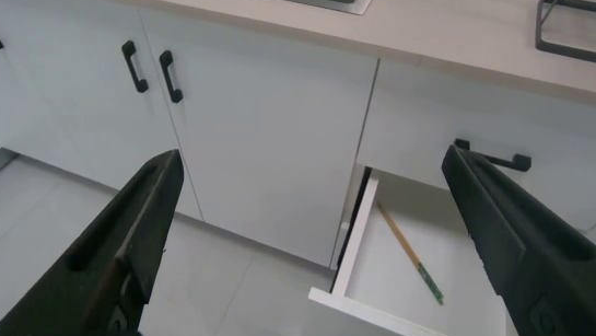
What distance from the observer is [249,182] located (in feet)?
2.459

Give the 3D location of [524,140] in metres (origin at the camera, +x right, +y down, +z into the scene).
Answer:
(0.293, -0.035, 0.466)

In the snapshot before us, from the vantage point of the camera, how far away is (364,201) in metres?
0.646

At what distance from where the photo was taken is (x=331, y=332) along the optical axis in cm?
55.5

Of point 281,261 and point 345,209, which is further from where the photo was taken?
point 281,261

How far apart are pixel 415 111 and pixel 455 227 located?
38.2 cm

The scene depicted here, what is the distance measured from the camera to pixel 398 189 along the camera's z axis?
2.678 ft

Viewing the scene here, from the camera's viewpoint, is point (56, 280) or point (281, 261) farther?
point (281, 261)

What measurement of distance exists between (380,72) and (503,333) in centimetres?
52.3

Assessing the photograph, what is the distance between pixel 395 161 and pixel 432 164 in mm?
56

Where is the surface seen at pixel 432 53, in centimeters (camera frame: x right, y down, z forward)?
(16.5, -14.2, 44.6)

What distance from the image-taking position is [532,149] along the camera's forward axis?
471 millimetres

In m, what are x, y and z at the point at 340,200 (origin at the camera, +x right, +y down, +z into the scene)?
(0.080, 0.064, 0.687)

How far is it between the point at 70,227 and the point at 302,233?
772mm

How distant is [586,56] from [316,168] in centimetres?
41.0

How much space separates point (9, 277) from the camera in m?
0.978

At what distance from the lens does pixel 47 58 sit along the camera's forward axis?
69.5 centimetres

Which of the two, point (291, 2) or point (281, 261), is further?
point (281, 261)

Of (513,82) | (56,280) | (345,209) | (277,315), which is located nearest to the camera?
(56,280)

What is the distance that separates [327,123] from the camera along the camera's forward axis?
56.1 cm

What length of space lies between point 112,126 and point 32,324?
2.700 ft

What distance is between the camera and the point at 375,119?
0.524 metres

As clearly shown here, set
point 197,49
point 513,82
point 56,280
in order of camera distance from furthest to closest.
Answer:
point 197,49 → point 513,82 → point 56,280
